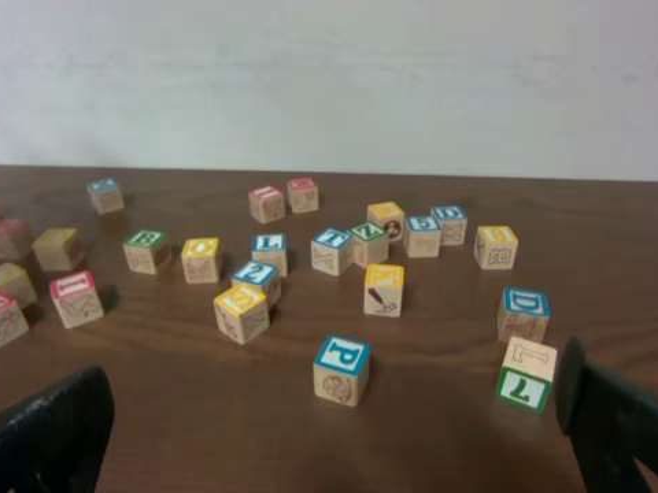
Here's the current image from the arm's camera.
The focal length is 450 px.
By how much does the camera's distance to pixel (462,86) exceed its distance to pixel (507,318) in centimeters? Leave out the unit. 22.5
By how much does the camera's distance to pixel (459,380) exceed its distance to pixel (573,412) in centimeters? Leave out the unit. 21.6
How much distance separates the camera from pixel (362,386) in centimeters? Leave out the unit. 29.1
How far back from the lens is pixel (135,334) in centimeters? Leave out the unit. 35.1
Let me check the distance from pixel (462,86) to pixel (573,412). I need it in centimeters. Leave out the unit. 52.6
So how far away from us is pixel (303,414) in this picture in centimeters? Leave out the unit. 28.6
